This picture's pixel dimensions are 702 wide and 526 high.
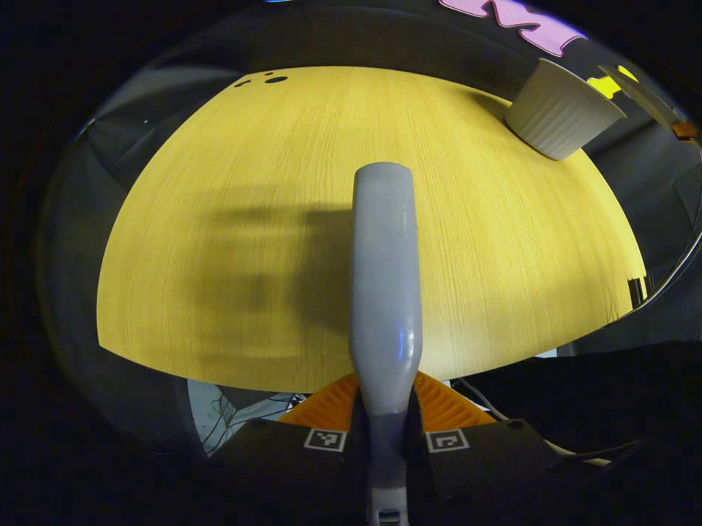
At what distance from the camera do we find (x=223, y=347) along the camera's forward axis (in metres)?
0.170

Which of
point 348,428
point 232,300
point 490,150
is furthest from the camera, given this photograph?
point 490,150

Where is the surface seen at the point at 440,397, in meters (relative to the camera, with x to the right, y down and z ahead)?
(0.040, 0.074, 0.089)

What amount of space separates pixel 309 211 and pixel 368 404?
0.180 m

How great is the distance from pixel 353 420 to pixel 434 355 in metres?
0.122

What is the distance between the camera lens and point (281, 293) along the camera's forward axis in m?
0.187

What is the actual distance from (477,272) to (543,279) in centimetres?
9.9

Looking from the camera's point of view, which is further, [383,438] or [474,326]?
[474,326]

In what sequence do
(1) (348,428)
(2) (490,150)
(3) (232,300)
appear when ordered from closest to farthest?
1. (1) (348,428)
2. (3) (232,300)
3. (2) (490,150)

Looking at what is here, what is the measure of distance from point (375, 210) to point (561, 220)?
0.311 metres

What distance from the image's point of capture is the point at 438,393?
9.3 centimetres

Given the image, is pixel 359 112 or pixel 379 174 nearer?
pixel 379 174

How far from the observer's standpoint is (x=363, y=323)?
3.95 inches

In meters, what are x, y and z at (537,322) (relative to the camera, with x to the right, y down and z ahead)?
(0.200, 0.075, 0.186)

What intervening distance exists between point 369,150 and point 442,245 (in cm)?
14.4

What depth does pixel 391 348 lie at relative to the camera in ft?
0.310

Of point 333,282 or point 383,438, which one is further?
point 333,282

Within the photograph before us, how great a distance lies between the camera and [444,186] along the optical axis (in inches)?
8.95

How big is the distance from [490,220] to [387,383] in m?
0.220

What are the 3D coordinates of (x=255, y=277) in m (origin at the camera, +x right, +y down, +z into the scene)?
(-0.082, 0.013, 0.189)

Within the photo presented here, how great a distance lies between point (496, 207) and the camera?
225 mm

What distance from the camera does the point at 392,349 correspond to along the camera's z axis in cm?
9.4

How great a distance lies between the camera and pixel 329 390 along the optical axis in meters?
0.106
